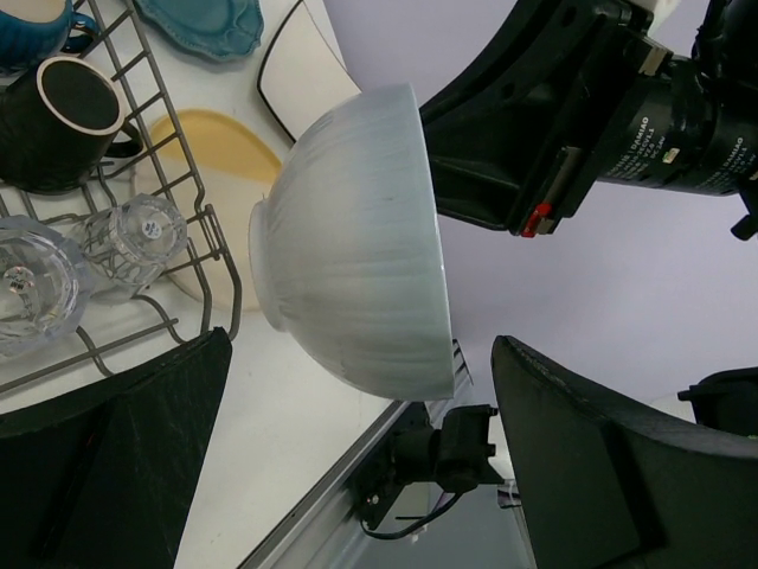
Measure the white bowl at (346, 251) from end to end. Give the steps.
Actual size ~ 9.6 cm
Endpoints: (325, 114), (365, 392)
Size in pixels = sqrt((365 - 325)**2 + (392 - 114)**2) = 281 px
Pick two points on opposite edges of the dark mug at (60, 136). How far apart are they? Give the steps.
Actual size ~ 7.7 cm
Endpoints: (26, 74), (85, 181)
Size in pixels = sqrt((85 - 26)**2 + (181 - 74)**2) = 122 px
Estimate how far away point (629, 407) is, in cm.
8.8
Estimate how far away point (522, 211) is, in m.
0.22
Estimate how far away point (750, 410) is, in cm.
38.1
